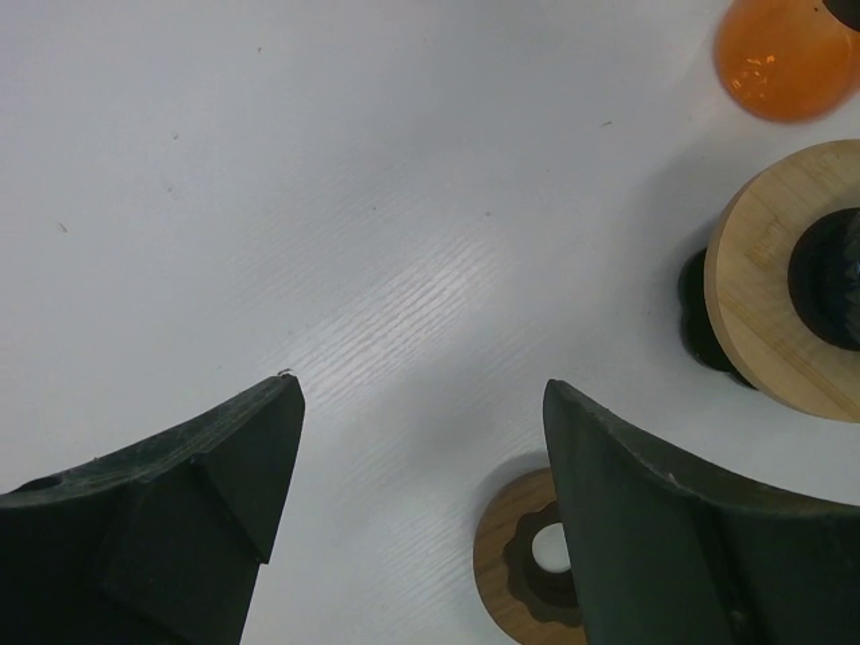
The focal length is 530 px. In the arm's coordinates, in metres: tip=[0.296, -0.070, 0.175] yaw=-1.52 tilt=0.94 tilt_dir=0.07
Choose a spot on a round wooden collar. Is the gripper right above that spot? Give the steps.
Round wooden collar: at (810, 375)
Going straight down, the gripper lands at: (440, 368)
Gap right in the image ≈ 0.157 m
Gap up in the image ≈ 0.001 m
Image right, in the arm's axes = (cos(yaw), sin(yaw)) = (cos(-1.52), sin(-1.52)) = (0.051, -0.999)
Image up, in the arm's axes = (-sin(yaw), cos(yaw)) = (0.999, 0.051)
Move = gap right × image right + gap up × image up = 0.157 × (0.051, -0.999) + 0.001 × (0.999, 0.051) = (0.009, -0.157) m
New position = tip + move = (0.296, -0.070) + (0.009, -0.157) = (0.305, -0.227) m
Length of the move = √(0.009² + (-0.157)²) = 0.157 m
Lined up (within 0.02 m)? 0.157 ≥ 0.02, so no
